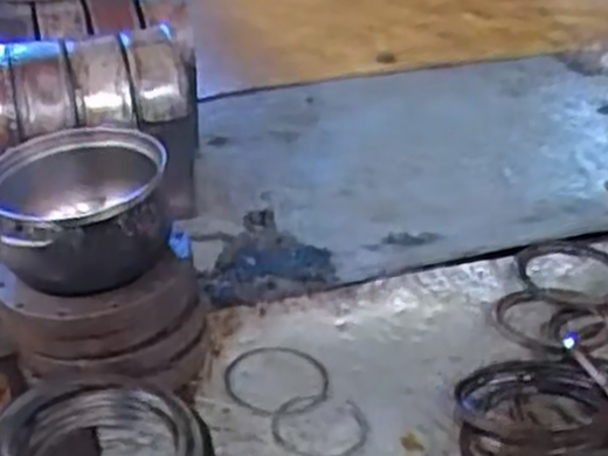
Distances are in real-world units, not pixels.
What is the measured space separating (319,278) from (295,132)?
62.1 centimetres

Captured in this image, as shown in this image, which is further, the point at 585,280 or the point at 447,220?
the point at 447,220

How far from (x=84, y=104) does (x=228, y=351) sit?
0.480 metres

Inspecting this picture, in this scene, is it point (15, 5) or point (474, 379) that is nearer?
point (474, 379)

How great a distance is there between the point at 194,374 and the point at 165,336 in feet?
0.280

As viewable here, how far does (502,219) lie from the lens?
151.5 cm

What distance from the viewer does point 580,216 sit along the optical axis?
5.182 feet

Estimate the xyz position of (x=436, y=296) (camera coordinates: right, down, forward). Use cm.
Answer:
(18.1, 9.4, 127.1)

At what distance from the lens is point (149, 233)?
3.401 feet

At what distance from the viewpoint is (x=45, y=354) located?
1.024 metres

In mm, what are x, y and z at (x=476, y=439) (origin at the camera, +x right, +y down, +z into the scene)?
(191, 235, 1033)

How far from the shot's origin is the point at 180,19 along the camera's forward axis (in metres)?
1.680

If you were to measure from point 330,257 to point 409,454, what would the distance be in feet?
1.281

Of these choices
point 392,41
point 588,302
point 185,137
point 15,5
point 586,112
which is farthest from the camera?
point 392,41

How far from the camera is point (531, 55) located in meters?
2.353

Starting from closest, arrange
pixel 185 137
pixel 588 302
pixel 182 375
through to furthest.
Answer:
pixel 182 375 < pixel 588 302 < pixel 185 137

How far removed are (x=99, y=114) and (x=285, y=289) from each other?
0.429 meters

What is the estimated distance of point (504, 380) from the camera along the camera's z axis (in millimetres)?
1115

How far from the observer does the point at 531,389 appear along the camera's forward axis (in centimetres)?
108.7

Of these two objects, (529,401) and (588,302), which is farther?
(588,302)

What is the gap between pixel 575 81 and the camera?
7.088 ft

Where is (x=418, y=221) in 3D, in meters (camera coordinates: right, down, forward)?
(0.186, -0.010, 1.520)

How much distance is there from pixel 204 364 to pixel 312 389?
0.142m
